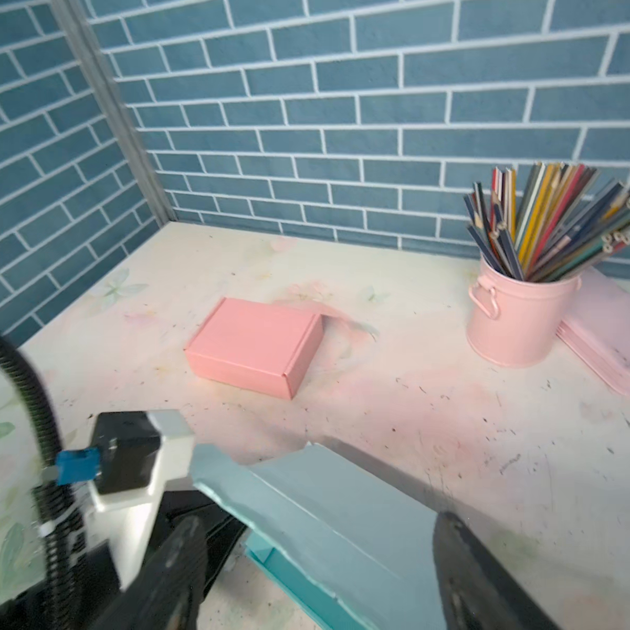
how much left or right till im lined up with the pink box near 251,348
(Unit: meters) Round it. -> left: 0.07 m
Ignoring left-right and up-down, how far ahead of the fingers along the approach axis is the pink box near 251,348? (Unit: meters) Round it. -> 0.32 m
